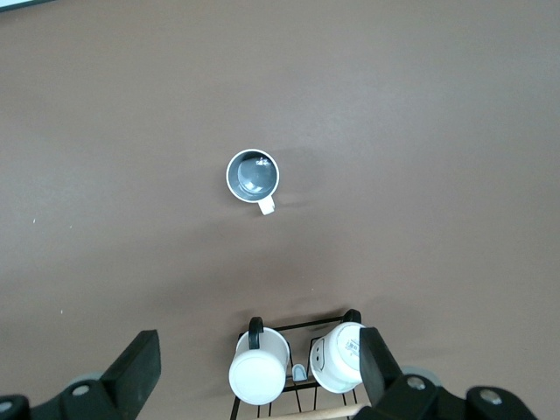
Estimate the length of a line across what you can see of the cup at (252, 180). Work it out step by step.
True span ≈ 9.0 cm
Edges: (226, 176), (277, 184)
Span in pixels = √((277 - 226)² + (184 - 176)²) = 52 px
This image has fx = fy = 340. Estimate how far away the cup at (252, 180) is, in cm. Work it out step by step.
Depth = focal length · true span / span in pixels = 340 · 9.0 / 52 = 58.8 cm
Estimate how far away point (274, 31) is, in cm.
58.3
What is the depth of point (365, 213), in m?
0.625
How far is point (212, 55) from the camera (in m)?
0.592
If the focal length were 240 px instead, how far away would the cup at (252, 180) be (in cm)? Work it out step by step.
Depth = focal length · true span / span in pixels = 240 · 9.0 / 52 = 41.5 cm
